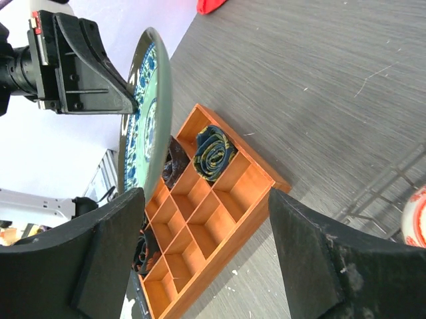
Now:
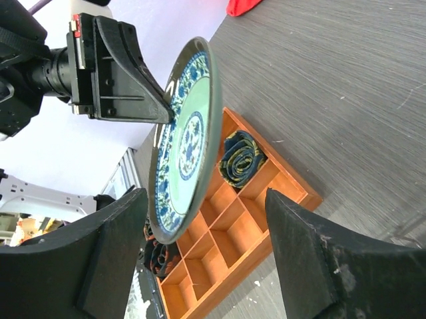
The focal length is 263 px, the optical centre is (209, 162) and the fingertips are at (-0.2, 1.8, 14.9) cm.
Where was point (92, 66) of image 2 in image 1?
[56, 62]
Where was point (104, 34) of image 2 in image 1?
[64, 30]
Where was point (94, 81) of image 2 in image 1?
[59, 76]
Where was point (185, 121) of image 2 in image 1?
[147, 109]
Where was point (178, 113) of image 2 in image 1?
[141, 102]
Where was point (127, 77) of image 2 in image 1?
[91, 71]
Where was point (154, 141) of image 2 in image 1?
[122, 132]
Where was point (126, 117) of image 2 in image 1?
[93, 110]
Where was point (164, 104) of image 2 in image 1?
[127, 95]
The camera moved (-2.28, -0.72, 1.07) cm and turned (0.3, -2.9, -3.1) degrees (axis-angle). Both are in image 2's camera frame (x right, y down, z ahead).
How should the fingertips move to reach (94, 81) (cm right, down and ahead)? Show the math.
In image 1: (59, 76)
Lens distortion: too large to triangulate
Estimated depth ≈ 26.3 cm
Right of the camera = (x - centre x) · depth / focal length = (94 - 209) · 26.3 / 263 = -11.5 cm
Down from the camera = (y - centre y) · depth / focal length = (81 - 162) · 26.3 / 263 = -8.1 cm
From the fingertips = (right, down, depth) - fingertips = (-11.5, -8.1, 26.3) - (-0.2, 1.8, 14.9) = (-11.3, -9.9, 11.4) cm
Would the fingertips close on that exact spot? no
